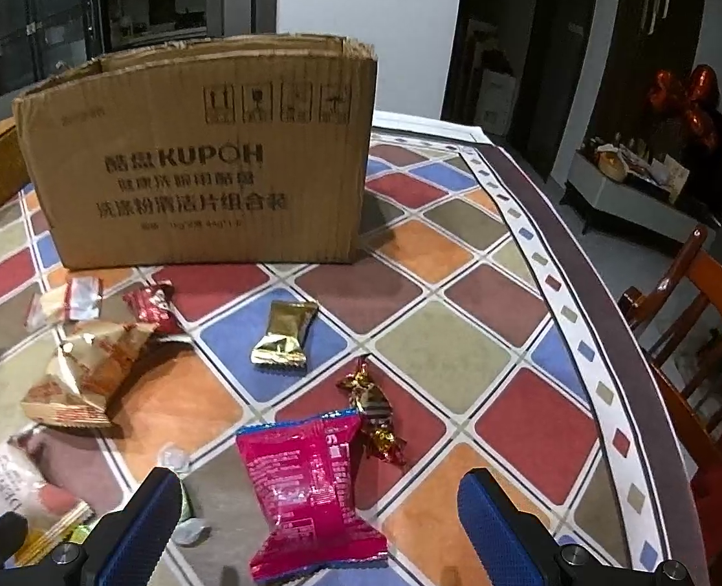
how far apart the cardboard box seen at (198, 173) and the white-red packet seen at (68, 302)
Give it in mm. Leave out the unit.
126
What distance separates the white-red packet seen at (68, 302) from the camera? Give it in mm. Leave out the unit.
220
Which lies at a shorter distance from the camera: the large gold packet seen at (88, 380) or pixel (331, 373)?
large gold packet seen at (88, 380)
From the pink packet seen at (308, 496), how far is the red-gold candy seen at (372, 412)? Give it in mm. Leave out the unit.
56
